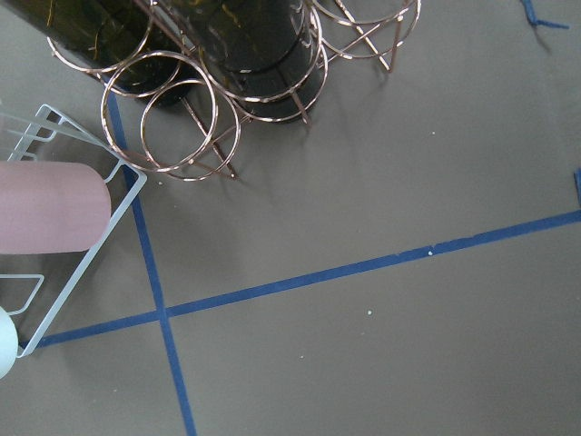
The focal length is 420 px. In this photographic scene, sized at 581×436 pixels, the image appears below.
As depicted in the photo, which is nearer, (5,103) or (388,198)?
(388,198)

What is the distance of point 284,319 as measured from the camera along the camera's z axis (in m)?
0.404

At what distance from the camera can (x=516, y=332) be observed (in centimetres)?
37.4

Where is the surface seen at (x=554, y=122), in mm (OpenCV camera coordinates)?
(234, -87, 373)

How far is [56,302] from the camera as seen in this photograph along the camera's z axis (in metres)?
0.436

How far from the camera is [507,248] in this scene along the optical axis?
0.377 metres

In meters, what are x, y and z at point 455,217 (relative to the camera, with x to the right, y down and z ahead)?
(0.150, -0.002, 0.383)

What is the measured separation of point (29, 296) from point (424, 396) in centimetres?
40.8

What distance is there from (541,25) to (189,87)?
1.085 feet

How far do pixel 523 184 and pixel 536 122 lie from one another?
2.25 inches

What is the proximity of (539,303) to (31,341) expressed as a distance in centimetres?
49.6

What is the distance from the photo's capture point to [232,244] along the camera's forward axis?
413 millimetres

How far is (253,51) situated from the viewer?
0.269 metres

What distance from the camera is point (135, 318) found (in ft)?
1.397

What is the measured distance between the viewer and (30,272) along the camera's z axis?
444 mm

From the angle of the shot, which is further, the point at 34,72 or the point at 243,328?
the point at 34,72

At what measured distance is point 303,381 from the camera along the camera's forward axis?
400 mm

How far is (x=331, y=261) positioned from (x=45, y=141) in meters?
0.321

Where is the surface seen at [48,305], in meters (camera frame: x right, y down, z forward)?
(-0.253, 0.090, 0.440)

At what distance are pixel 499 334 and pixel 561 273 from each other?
0.076 meters
